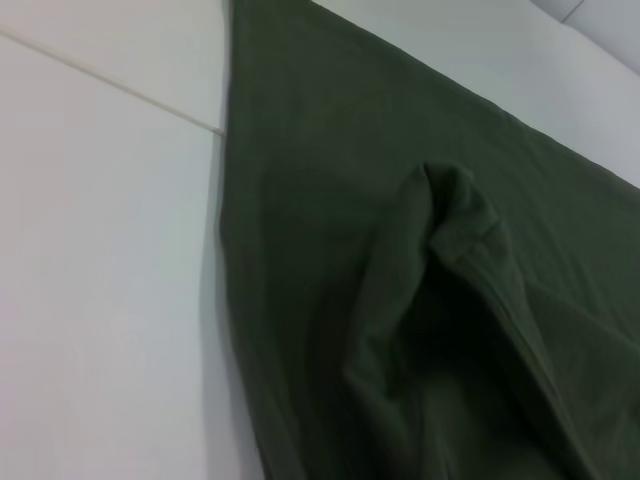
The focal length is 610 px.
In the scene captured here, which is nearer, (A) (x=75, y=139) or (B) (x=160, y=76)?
(A) (x=75, y=139)

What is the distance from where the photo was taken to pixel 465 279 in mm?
251

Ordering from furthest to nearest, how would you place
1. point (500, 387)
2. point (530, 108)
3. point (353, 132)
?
1. point (530, 108)
2. point (353, 132)
3. point (500, 387)

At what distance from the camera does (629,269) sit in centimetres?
46.1

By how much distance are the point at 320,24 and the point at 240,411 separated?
288mm

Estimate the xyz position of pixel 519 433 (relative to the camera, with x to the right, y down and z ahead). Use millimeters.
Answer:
(89, 82, 267)

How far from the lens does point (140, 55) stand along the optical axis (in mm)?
295

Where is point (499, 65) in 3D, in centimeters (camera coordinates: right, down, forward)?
(17.9, -17.2, 59.1)

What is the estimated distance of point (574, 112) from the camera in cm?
63.6

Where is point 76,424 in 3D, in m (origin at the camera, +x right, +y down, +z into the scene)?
(-0.068, 0.052, 0.176)

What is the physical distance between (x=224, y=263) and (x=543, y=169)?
1.087ft

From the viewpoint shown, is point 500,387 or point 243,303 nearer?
point 243,303

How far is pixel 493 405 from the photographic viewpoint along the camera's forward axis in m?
0.27

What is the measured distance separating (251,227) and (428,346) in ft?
0.30

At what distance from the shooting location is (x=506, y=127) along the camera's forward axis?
1.617 feet

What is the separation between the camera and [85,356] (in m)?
0.19

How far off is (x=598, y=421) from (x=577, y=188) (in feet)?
0.79

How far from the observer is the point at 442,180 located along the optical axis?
10.64 inches

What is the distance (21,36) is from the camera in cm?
25.8

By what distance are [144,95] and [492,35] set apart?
46.6 centimetres

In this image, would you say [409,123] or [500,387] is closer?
[500,387]

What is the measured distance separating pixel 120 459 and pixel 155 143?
0.453ft

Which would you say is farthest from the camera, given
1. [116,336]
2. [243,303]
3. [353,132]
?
[353,132]
